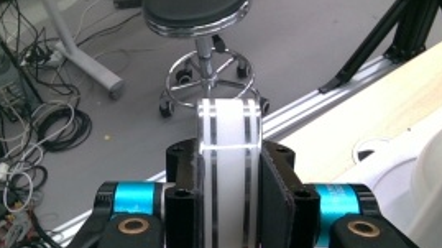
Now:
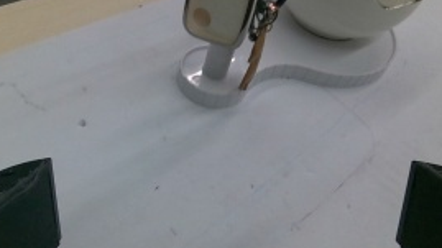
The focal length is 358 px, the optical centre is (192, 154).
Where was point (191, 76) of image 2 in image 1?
out of view
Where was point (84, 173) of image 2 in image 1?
out of view
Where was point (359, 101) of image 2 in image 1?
out of view
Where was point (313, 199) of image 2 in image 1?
out of view
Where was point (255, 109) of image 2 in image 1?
out of view
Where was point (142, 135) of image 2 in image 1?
out of view
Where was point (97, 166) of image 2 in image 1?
out of view
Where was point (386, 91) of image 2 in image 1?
out of view
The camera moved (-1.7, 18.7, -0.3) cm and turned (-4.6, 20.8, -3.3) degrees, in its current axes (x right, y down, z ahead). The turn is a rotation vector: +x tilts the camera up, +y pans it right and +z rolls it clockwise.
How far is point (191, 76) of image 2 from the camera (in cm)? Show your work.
Match in image 1: out of view, so can't triangulate
Estimated depth: about 27.7 cm
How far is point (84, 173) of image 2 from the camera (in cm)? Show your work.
Match in image 1: out of view, so can't triangulate
Estimated depth: about 23.0 cm
